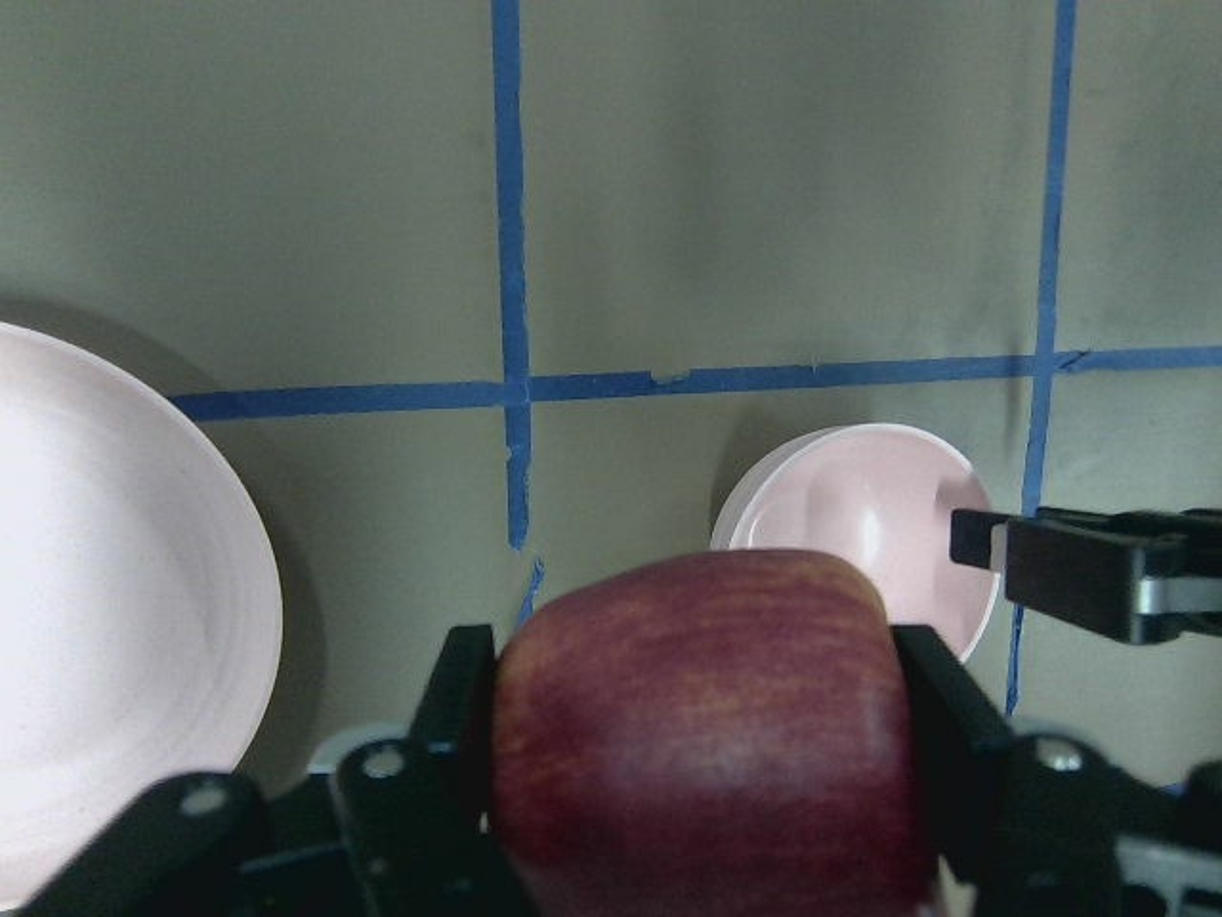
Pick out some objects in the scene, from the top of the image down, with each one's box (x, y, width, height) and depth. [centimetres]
white plate: [0, 323, 283, 586]; 30.8 cm
pink bowl: [712, 424, 287, 235]; 36.9 cm

